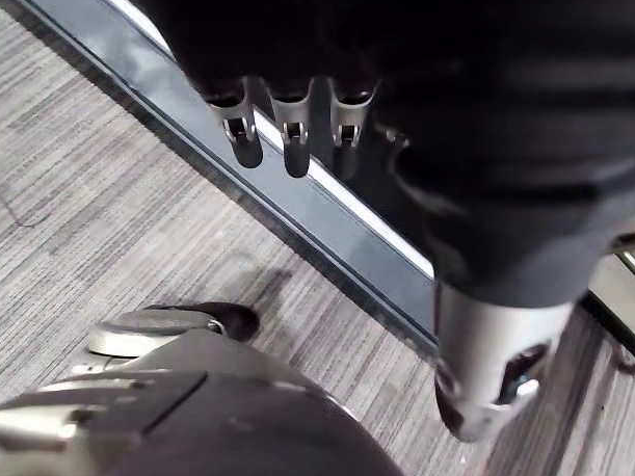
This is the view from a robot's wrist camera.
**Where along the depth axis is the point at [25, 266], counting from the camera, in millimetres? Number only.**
501

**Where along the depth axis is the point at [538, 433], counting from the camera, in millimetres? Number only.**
596

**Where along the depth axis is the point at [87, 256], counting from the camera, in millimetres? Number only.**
524

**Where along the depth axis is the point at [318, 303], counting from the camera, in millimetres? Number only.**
584

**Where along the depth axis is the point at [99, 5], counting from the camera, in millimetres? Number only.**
482

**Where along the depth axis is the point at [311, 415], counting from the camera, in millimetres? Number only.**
118

